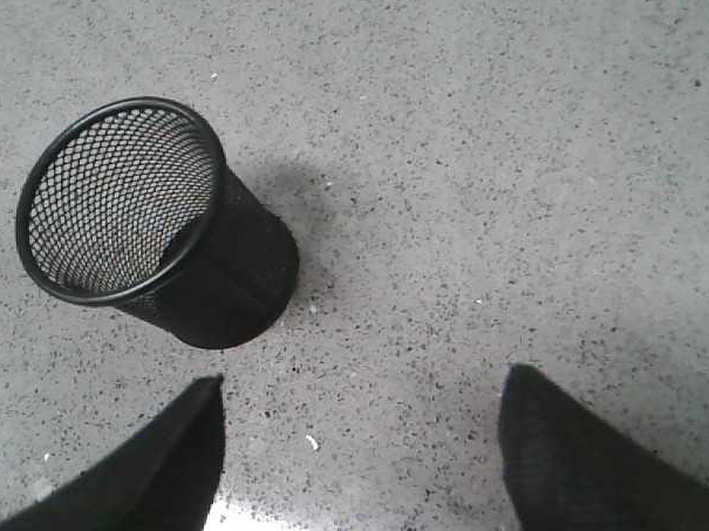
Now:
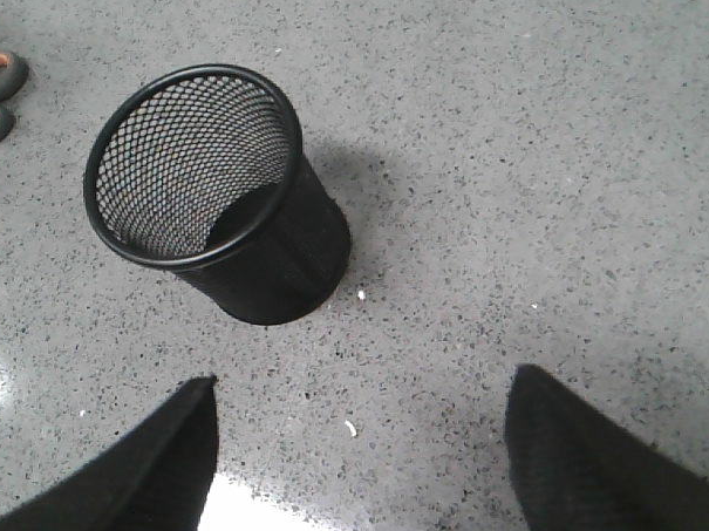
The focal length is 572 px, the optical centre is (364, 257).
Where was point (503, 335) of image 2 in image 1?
[452, 333]
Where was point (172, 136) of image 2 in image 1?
[105, 172]
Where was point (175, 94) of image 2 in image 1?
[101, 131]
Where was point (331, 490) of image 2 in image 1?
[297, 506]
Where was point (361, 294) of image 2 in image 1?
[313, 308]
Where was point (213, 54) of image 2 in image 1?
[151, 85]
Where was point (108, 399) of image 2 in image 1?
[71, 439]
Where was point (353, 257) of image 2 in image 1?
[302, 272]
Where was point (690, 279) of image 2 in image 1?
[625, 259]
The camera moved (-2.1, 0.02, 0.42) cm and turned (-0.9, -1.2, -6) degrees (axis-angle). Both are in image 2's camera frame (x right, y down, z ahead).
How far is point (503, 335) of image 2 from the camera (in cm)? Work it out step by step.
Match in image 1: (452, 333)
Lens distortion: small
Without the rotation = (452, 333) rotated by (0.9, 1.2, 6) degrees = (456, 334)
Shift in x = 456 - 503 = -47 px
Pixels from centre = 456 - 364 = 92 px
Depth = (focal length × move right - pixels from centre × move ahead) / shift = (572 × (-2.1) - 92 × 0.42) / (-47) = (-1201.2 - 38.64) / (-47) = -1239.84 / (-47) = 26.4 cm
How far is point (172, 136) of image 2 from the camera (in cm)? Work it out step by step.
Match in image 1: (105, 172)
Lens distortion: small
Without the rotation = (105, 172) rotated by (0.9, 1.2, 6) degrees = (129, 138)
Shift in x = 129 - 172 = -43 px
Pixels from centre = 129 - 364 = -235 px
Depth = (focal length × move right - pixels from centre × move ahead) / shift = (572 × (-2.1) - (-235) × 0.42) / (-43) = (-1201.2 - (-98.7)) / (-43) = -1102.5 / (-43) = 25.6 cm
